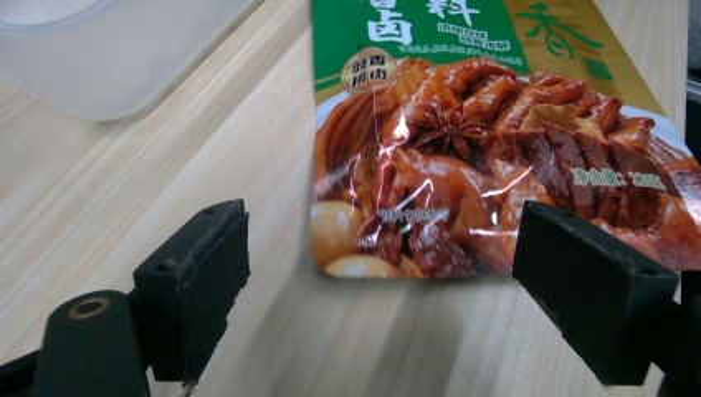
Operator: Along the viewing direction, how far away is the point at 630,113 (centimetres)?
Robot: Roughly 16.3cm from the viewpoint.
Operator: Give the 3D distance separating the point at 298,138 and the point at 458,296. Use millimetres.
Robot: Around 91mm, point to point.
